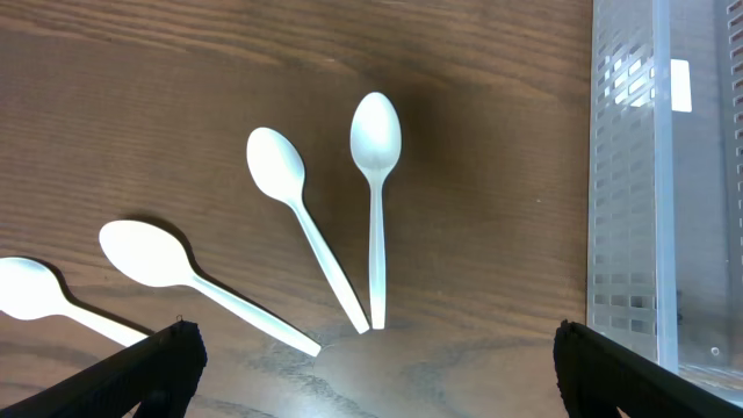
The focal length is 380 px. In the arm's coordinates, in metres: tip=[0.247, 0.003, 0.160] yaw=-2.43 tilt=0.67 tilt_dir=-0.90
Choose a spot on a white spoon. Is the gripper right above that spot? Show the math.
White spoon: pixel (375, 125)
Spot straight below the gripper: (364, 309)
Gap right in the image: about 0.006 m
Gap up in the image: about 0.131 m
Image right, in the arm's axes = (cos(yaw), sin(yaw)) = (cos(-2.43), sin(-2.43)) = (-0.757, -0.653)
Image up, in the arm's axes = (-sin(yaw), cos(yaw)) = (0.653, -0.757)
Move = gap right * image right + gap up * image up = 0.006 * (-0.757, -0.653) + 0.131 * (0.653, -0.757) = (0.081, -0.103) m
Goal = tip + move = (0.247, 0.003) + (0.081, -0.103) = (0.328, -0.100) m
Distance to move = sqrt(0.081^2 + (-0.103)^2) = 0.131 m
Lined up (within 0.02 m)? 0.131 >= 0.02, so no
